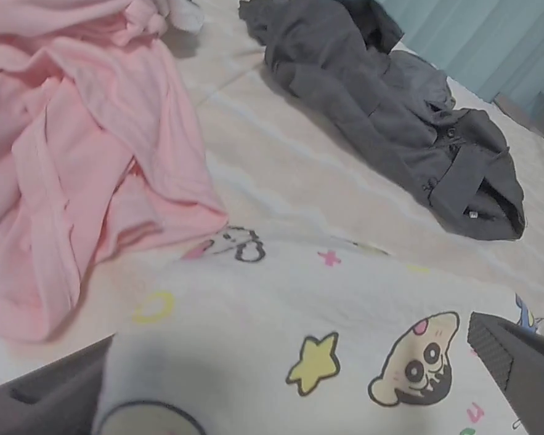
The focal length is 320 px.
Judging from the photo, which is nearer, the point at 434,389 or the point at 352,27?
the point at 434,389

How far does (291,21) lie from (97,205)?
0.237m

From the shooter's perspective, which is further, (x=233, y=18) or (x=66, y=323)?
(x=233, y=18)

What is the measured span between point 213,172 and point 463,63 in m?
1.413

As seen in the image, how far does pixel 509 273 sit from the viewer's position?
28.0 centimetres

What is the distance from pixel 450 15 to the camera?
1005 mm

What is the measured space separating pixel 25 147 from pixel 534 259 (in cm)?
49.7

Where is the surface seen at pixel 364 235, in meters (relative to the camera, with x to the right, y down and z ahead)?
(0.067, 0.014, 0.228)

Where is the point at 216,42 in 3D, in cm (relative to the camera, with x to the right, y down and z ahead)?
(-6.6, -19.1, 32.2)

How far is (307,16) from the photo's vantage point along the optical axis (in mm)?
266

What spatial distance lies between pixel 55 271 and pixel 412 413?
0.504ft

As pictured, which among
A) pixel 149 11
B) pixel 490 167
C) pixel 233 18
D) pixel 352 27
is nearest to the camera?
pixel 149 11

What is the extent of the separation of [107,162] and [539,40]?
1700 mm

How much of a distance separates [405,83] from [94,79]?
34.5cm

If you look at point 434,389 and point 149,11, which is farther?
point 149,11

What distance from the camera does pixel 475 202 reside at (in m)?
0.306

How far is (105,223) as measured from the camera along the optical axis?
0.481 feet

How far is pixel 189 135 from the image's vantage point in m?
0.210

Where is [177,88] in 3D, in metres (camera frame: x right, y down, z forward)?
(-0.074, -0.096, 0.227)

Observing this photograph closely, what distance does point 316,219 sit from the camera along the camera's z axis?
0.719ft

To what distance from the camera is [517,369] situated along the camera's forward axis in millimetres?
67

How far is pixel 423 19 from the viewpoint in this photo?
104.6cm

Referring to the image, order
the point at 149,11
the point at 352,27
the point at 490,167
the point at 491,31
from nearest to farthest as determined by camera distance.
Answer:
the point at 149,11, the point at 352,27, the point at 490,167, the point at 491,31
